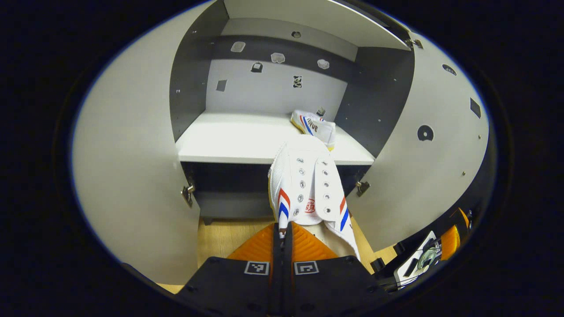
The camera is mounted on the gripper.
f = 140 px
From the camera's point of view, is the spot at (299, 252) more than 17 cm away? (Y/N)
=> N
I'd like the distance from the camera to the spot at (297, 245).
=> 9.2 cm
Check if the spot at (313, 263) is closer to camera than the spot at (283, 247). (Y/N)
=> Y
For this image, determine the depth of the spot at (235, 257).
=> 7.0 cm
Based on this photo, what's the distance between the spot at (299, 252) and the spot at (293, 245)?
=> 1.1 cm
